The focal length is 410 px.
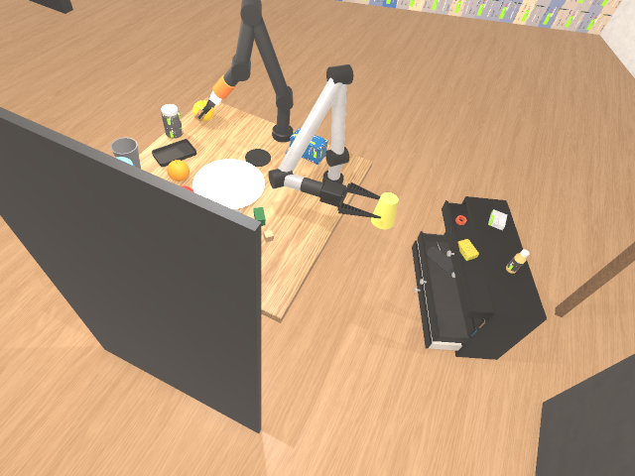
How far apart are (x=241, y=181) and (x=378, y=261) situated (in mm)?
1059

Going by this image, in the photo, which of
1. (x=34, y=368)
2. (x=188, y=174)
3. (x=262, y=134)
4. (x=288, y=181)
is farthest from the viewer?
(x=34, y=368)

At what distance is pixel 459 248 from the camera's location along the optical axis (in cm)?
188.0

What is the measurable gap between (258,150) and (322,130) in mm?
1430

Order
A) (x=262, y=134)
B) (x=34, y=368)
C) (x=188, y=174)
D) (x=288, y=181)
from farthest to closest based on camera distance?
(x=34, y=368), (x=262, y=134), (x=188, y=174), (x=288, y=181)

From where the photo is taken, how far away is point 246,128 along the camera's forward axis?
1624 millimetres

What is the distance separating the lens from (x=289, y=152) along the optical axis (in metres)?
1.227

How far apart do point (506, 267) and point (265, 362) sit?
3.727 feet

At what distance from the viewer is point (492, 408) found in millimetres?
1824

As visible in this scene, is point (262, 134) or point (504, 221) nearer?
point (262, 134)

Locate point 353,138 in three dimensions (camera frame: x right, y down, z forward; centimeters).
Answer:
(25.4, -70.0, 287.1)

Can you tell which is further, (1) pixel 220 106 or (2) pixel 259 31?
(1) pixel 220 106

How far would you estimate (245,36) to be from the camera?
1263mm

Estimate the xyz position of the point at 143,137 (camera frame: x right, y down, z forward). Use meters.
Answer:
(-1.126, -0.651, 2.645)

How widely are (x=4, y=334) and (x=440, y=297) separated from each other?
1.993m

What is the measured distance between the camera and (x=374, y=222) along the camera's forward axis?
47.73 inches

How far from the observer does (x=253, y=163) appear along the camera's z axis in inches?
59.15

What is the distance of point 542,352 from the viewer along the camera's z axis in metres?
2.018

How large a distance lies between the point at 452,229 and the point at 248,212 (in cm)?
100.5

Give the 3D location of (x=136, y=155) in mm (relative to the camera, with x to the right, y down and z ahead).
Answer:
(-599, -274, 1352)

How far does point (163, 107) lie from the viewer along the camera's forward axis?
1.466 m

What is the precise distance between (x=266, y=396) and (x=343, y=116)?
47.05 inches

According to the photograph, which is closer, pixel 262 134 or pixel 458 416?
pixel 262 134
